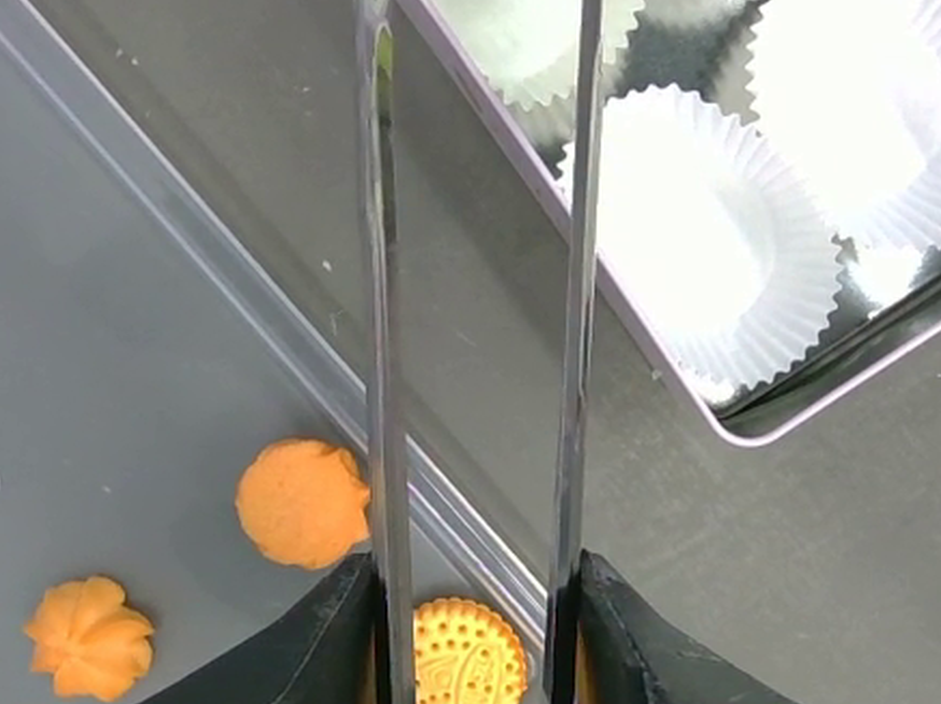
Q1. Suppose a robot must pull the tray at (x=35, y=362), not push it, so it ends up further off-centre in the image. Which side of the tray at (x=35, y=362) should the gripper hold, left or right?
A1. left

Q2. If the orange flower-shaped cookie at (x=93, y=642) slid sideways at a constant speed, which way, right or left, would get it out of the photo later?
A2. right

